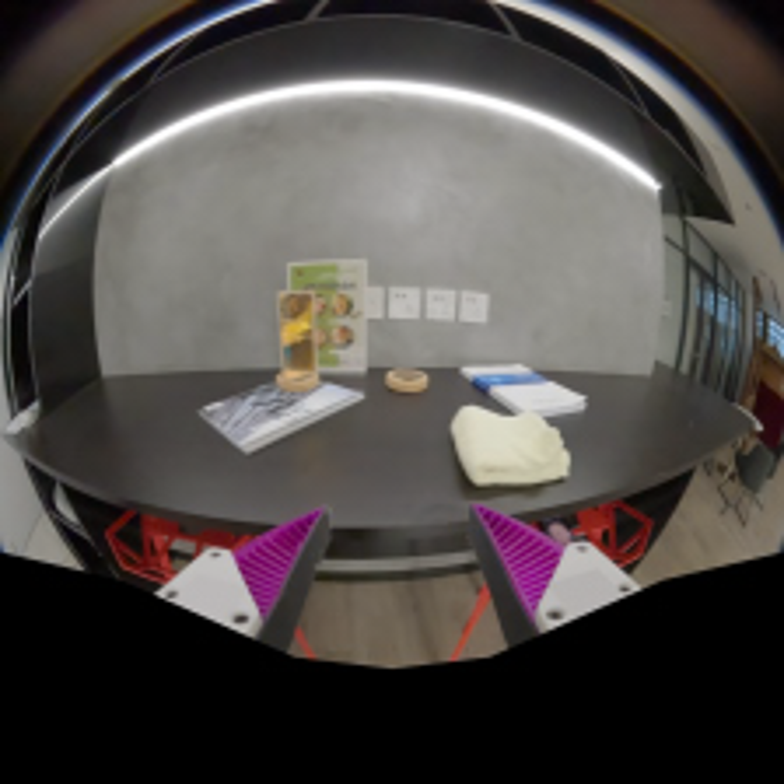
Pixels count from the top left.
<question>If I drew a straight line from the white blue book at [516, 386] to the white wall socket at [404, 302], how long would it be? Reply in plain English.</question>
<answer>distance from the white blue book at [516, 386] to the white wall socket at [404, 302] is roughly 38.5 cm</answer>
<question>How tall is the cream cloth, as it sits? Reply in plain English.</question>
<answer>In this pose, the height of the cream cloth is 4.8 cm.</answer>
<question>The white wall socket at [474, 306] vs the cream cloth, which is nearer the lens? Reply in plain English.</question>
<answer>Of the white wall socket at [474, 306] and the cream cloth, the lower depth value goes to the cream cloth.</answer>
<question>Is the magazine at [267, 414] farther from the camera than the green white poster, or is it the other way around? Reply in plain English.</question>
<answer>Of the magazine at [267, 414] and the green white poster, the one sitting further away is the green white poster.</answer>
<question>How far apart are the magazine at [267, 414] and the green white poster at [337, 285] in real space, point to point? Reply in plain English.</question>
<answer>From the magazine at [267, 414] to the green white poster at [337, 285] it is 39.0 cm.</answer>
